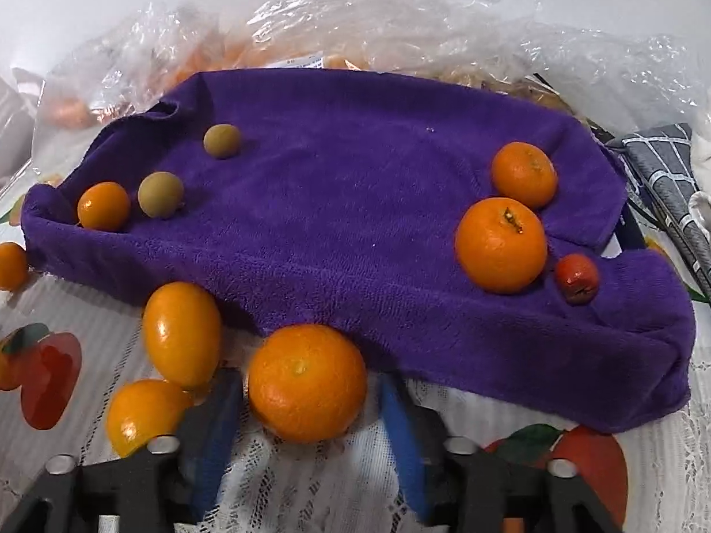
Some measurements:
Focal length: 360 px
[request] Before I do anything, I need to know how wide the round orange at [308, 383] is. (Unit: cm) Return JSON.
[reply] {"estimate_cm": 3.9}
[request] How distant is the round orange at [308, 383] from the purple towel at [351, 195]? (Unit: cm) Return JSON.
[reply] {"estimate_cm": 11.9}
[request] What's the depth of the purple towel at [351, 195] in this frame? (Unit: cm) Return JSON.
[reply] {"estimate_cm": 19.0}
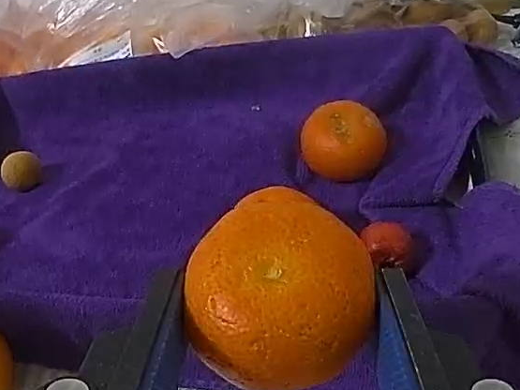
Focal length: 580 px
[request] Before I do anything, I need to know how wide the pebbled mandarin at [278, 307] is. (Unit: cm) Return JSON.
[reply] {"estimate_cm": 3.8}
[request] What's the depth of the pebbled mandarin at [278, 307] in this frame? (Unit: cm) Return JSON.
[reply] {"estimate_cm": 10.2}
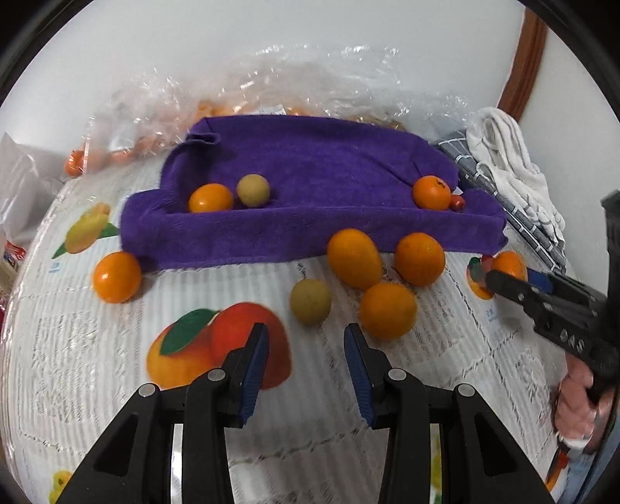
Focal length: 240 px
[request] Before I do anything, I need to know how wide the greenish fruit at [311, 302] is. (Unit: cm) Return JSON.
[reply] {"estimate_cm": 2.2}
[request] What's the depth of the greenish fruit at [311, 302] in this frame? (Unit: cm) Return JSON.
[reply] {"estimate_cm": 12.5}
